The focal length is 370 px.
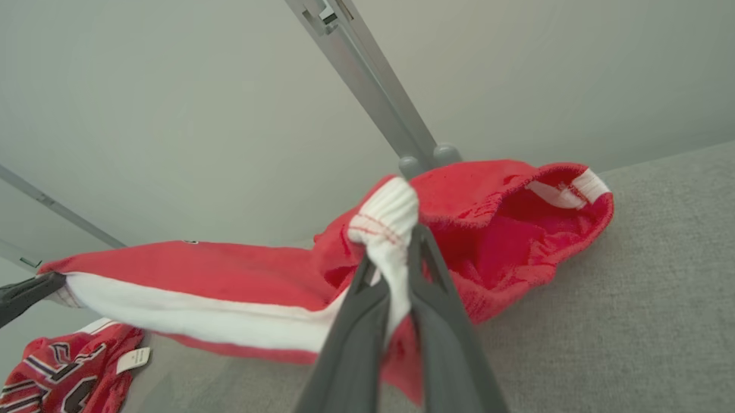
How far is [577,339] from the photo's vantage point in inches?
7.40

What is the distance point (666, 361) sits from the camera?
160 millimetres

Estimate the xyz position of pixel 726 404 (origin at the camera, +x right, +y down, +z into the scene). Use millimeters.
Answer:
(145, 80, 138)

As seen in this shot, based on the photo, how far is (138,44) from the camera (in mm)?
589

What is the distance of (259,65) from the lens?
56.4 cm

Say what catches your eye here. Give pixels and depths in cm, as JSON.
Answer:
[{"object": "crumpled red jersey", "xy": [54, 398], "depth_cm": 37.7}, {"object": "white label", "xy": [133, 359], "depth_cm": 41.4}]

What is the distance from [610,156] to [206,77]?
62.5 cm

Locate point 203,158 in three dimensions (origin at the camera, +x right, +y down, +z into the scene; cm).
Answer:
(-32.5, -9.5, 76.7)

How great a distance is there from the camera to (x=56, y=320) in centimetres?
86.2

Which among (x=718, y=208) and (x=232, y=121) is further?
(x=232, y=121)

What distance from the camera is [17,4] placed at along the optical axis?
0.58 m

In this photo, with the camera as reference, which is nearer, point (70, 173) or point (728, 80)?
point (728, 80)

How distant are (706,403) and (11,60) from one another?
3.311 ft

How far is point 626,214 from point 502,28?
0.30 meters

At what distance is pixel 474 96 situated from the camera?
511 mm

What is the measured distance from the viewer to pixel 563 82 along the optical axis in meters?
0.46

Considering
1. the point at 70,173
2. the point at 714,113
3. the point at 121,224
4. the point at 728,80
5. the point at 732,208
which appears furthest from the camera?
the point at 121,224

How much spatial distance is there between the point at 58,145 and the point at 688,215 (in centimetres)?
110.0
